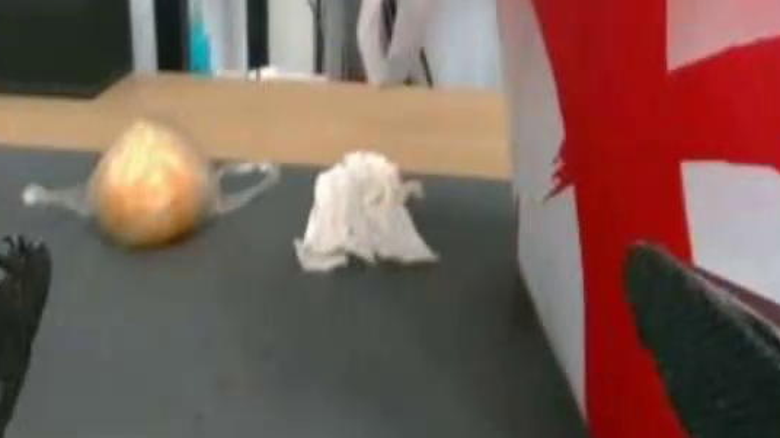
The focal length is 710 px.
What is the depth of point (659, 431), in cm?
23.6
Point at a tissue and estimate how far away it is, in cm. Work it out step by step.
Pixel: (361, 219)
Endpoints: (356, 151), (366, 260)
Apparent span = sqrt((366 - 356)**2 + (260 - 151)**2) = 109 px
Physical span ~ 7.9 cm
Distance from the camera = focal length * physical span / apparent span = 710 * 7.9 / 109 = 51.5 cm
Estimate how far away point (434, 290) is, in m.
0.459
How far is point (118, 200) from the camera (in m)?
0.490
